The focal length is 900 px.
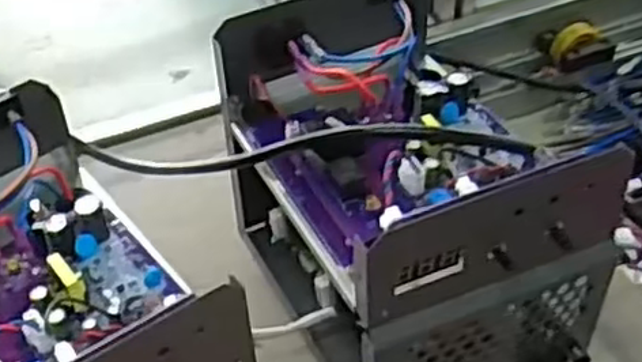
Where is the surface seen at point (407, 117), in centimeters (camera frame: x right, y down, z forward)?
(5.2, -3.9, 55.4)

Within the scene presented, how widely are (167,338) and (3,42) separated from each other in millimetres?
564

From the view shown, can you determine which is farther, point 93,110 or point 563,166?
point 93,110

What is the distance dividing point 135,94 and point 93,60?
8.6 cm

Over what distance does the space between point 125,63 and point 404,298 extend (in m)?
0.474

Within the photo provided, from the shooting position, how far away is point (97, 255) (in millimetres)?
488

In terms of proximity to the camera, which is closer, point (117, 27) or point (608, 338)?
point (608, 338)

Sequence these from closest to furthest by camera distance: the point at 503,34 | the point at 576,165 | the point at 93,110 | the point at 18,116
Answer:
the point at 576,165
the point at 18,116
the point at 93,110
the point at 503,34

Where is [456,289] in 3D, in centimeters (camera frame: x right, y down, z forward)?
(7.0, 5.6, 48.0)

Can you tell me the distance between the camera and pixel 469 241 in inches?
18.44

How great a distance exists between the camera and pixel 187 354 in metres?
0.417

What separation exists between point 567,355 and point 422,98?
17.6cm

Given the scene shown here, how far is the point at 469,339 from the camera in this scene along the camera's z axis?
50.8cm

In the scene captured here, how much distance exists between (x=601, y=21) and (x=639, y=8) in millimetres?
53

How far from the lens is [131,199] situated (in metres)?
0.708

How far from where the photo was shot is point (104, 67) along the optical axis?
2.749 ft

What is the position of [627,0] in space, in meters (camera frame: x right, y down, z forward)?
(0.306, -0.182, 0.932)

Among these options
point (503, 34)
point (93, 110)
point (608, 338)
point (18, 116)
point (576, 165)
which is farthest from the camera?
point (503, 34)

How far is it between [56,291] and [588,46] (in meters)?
0.615

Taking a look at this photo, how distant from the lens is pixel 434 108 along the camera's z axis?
54.7 cm

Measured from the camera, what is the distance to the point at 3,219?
0.469 meters

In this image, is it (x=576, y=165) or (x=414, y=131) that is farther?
(x=414, y=131)

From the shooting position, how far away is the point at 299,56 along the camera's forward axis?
558 millimetres
